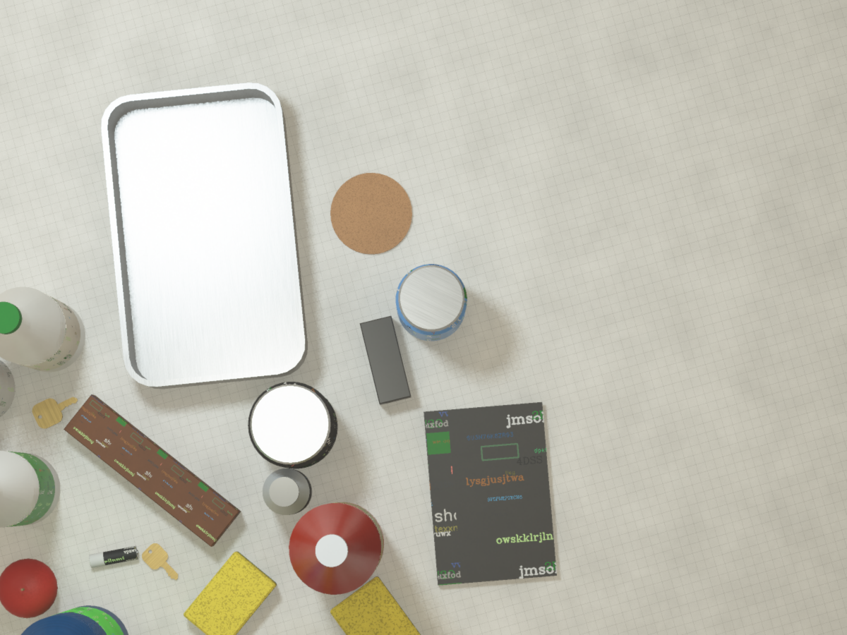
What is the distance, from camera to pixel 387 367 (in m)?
2.725

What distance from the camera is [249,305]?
2758 millimetres

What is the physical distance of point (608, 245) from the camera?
9.072 feet

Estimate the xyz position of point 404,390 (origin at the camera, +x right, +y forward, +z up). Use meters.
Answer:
(-0.020, 2.723, -0.076)

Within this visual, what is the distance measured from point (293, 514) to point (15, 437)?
30.4 centimetres

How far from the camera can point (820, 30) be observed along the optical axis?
2.780m

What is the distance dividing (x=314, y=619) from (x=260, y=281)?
1.185ft

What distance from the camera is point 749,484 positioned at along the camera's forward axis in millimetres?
2748

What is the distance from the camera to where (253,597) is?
106.79 inches

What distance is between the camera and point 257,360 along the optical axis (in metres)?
2.755

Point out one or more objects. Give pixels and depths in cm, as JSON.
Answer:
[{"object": "bin", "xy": [204, 236], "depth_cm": 276.3}, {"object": "coaster", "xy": [370, 213], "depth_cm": 276.4}]

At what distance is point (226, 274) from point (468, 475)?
33.2cm

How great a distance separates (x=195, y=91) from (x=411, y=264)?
292mm

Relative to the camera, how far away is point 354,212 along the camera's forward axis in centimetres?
276.4

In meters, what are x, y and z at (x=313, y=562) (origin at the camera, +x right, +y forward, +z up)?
(-0.105, 2.471, -0.232)
